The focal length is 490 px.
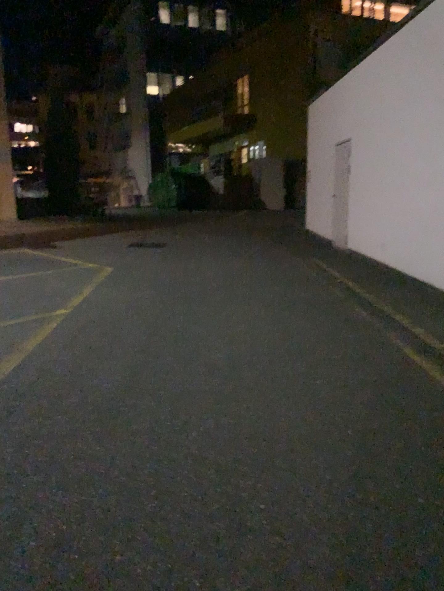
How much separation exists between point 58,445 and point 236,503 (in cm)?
108

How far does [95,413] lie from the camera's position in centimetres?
308

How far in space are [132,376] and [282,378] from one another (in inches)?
43.9

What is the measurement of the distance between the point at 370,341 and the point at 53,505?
3124 mm

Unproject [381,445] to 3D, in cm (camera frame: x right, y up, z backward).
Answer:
(89, -87, -274)

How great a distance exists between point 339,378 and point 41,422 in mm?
2078

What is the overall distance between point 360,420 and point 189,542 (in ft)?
4.76

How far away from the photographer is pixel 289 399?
3311mm

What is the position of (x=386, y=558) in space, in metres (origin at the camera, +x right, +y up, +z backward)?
(0.63, -1.04, -1.90)

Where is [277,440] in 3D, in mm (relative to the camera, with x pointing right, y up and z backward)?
(317, -856, -2779)

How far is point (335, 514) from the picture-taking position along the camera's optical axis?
7.09 feet

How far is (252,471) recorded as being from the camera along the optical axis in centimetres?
248

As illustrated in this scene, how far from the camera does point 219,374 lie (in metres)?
3.73

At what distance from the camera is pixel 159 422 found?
2.97 meters

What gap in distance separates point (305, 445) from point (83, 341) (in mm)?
2423

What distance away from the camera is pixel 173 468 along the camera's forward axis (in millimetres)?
2494

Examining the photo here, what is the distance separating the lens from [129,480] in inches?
94.2

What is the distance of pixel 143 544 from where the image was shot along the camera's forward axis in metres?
1.97
